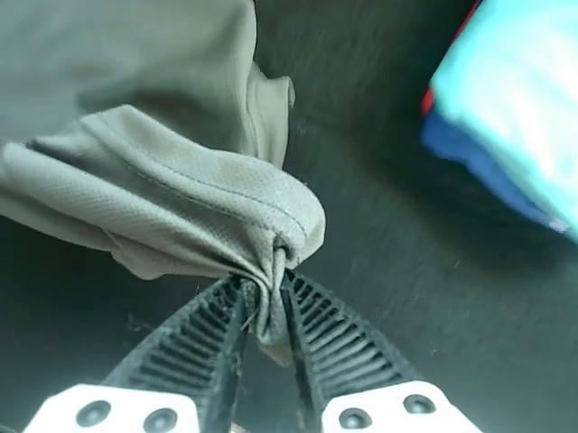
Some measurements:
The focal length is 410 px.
> Need depth of the pinched hem at (226, 225) from the camera.
12.5 centimetres
> Along the viewing direction, how far away is the point at (272, 51)?
27.2 centimetres
> Is the point at (512, 197) nearer the camera than the point at (550, 369) is? Reply YES or NO.
YES
> Camera-to-point at (564, 206) range?
22.2 centimetres
> Is the point at (406, 291) in excess of 10 centimetres from the lens? Reply YES or NO.
YES
> Estimate depth: the point at (388, 416).
7.3 centimetres
